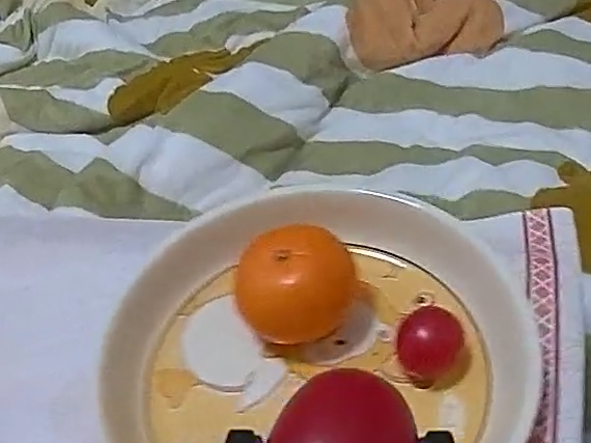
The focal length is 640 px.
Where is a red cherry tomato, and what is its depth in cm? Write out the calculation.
Position in the image: (432, 336)
Opposite edges: (403, 368), (455, 316)
Size in pixels = sqrt((455 - 403)^2 + (368 - 316)^2) = 74 px
Physical size ≈ 3.3 cm
Depth = focal length * physical size / size in pixels = 640 * 3.3 / 74 = 28.5 cm
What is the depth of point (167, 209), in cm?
63.7
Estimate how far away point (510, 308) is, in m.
0.285
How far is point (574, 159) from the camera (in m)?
0.637
